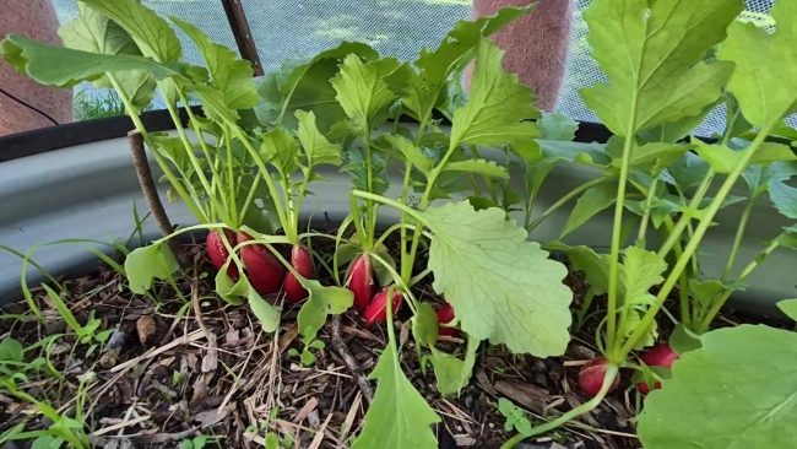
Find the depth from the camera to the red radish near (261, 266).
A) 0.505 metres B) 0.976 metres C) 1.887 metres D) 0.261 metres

A)

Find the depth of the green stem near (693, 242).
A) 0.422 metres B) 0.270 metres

A)

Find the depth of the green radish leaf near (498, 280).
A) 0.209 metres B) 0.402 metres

B)

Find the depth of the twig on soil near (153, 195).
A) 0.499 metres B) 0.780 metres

A)

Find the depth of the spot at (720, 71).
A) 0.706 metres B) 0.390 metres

B)

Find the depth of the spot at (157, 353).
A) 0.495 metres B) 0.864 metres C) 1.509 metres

A)

